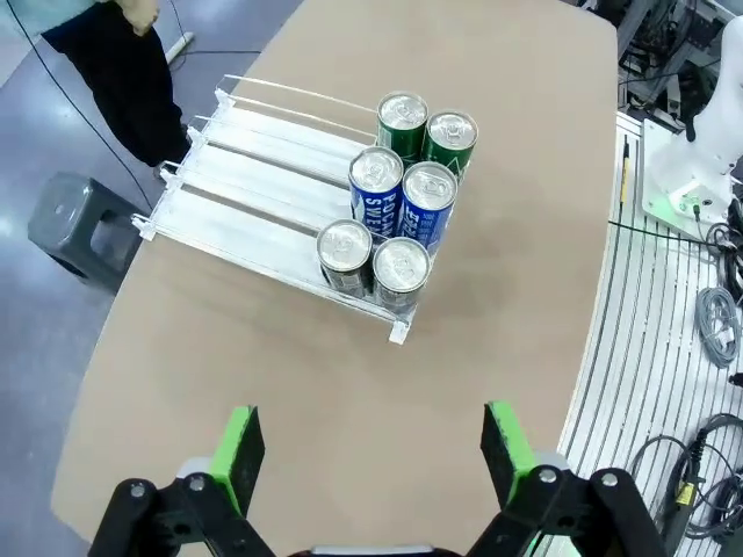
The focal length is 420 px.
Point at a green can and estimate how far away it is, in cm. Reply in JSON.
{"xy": [401, 110], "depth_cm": 40.3}
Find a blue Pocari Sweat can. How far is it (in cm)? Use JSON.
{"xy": [375, 173], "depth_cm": 38.2}
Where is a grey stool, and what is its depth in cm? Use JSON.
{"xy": [76, 202], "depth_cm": 107.4}
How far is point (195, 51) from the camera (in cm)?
178.8
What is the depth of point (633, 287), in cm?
63.9
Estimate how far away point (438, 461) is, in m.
0.443
